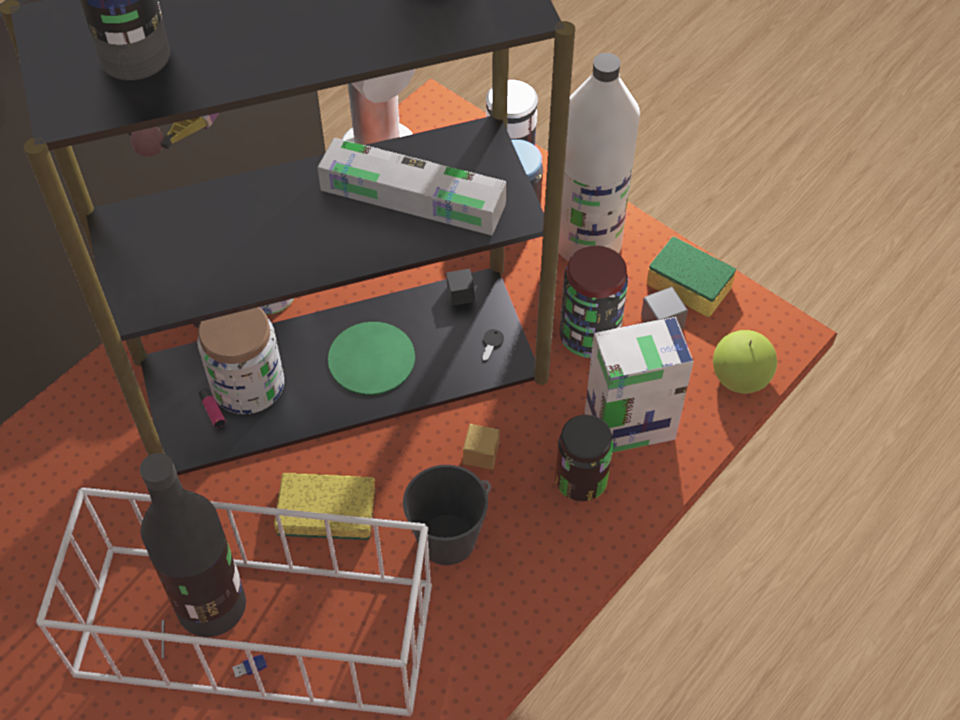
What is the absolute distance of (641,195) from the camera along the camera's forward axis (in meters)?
2.890

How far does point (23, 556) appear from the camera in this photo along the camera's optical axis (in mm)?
1506

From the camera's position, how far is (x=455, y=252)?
138.7cm

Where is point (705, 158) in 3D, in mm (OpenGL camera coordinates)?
(490, 438, -2950)

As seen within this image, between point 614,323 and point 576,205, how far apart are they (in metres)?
0.156

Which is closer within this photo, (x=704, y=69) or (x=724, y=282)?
(x=724, y=282)

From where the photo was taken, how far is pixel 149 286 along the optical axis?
4.472ft

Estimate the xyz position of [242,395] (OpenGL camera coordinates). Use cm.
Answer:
(-27.3, -4.1, -156.0)

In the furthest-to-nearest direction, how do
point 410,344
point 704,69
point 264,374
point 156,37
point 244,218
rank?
point 704,69 → point 410,344 → point 264,374 → point 244,218 → point 156,37

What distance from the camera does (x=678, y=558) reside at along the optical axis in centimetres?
241.5

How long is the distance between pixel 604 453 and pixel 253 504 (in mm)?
404

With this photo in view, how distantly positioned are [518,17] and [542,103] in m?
1.880

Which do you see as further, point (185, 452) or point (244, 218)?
point (185, 452)

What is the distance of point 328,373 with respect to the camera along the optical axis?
1.632 metres

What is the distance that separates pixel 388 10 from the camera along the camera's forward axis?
3.908ft

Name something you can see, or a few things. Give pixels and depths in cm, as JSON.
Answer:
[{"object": "key", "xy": [492, 341], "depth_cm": 165.4}, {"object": "cup", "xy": [447, 511], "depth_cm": 152.6}]

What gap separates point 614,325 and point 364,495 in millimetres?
358

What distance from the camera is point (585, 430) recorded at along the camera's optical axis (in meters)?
1.479
